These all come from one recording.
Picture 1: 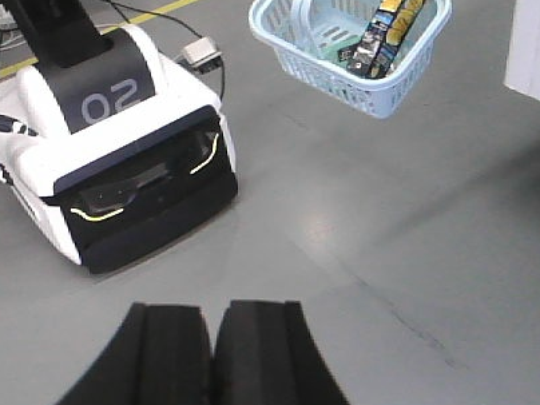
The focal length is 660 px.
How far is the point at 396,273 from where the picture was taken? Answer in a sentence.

The depth is 1.33 m.

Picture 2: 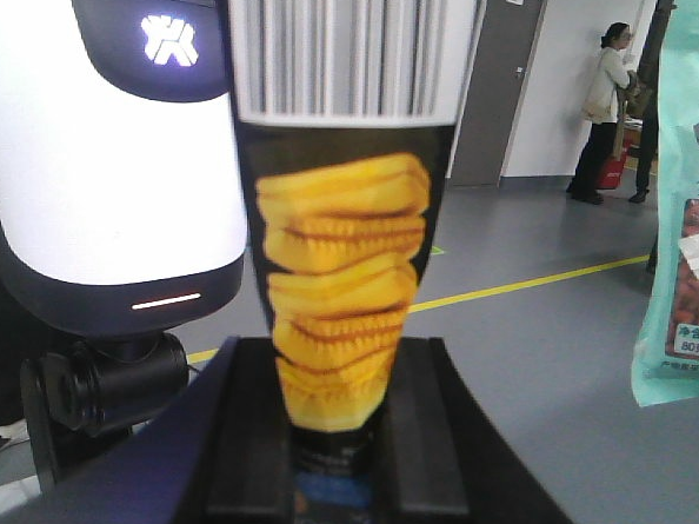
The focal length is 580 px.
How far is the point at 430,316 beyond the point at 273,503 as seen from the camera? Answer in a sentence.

I'd say 2.51 m.

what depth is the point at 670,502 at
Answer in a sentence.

The camera is 1.66 m from the point at 670,502.

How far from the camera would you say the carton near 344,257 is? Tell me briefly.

About 0.08 m from the camera.

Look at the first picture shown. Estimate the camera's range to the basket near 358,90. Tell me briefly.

1.08 m or so.

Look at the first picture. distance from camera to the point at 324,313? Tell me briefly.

1.27 m from the camera.

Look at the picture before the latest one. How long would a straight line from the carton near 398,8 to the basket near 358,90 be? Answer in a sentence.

It comes to 0.14 m.

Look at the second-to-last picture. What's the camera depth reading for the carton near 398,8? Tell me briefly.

Approximately 1.06 m.

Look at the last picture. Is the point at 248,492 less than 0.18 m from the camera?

Yes.

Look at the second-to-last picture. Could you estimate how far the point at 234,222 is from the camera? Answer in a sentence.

I'd estimate 1.49 m.

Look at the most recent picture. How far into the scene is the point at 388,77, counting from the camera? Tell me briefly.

Roughly 0.07 m from the viewpoint.

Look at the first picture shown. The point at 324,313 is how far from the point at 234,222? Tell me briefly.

Somewhere around 0.33 m.

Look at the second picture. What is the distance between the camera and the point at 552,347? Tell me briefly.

Around 2.45 m.

